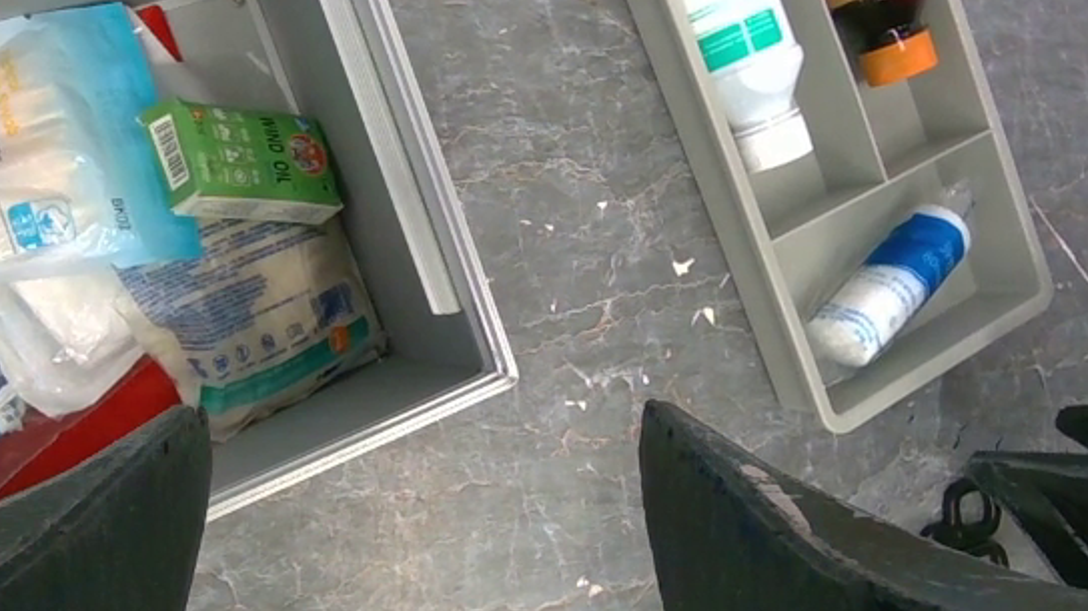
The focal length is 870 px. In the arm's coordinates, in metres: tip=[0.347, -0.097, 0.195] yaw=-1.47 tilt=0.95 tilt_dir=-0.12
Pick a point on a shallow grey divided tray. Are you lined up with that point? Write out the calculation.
Shallow grey divided tray: pixel (996, 233)
Where the gripper would land if lowered straight down: (294, 384)
Error right in the picture ≈ 0.331 m
Error up in the picture ≈ 0.064 m
Picture right, in the arm's axes = (cos(yaw), sin(yaw)) = (cos(-1.47), sin(-1.47)) = (0.101, -0.995)
Picture up, in the arm's axes = (-sin(yaw), cos(yaw)) = (0.995, 0.101)
Move = error right * picture right + error up * picture up = 0.331 * (0.101, -0.995) + 0.064 * (0.995, 0.101) = (0.097, -0.323) m
Target = tip + move = (0.347, -0.097) + (0.097, -0.323) = (0.444, -0.420) m
Distance to move = sqrt(0.097^2 + (-0.323)^2) = 0.337 m
Lined up (within 0.02 m)? 0.337 >= 0.02, so no
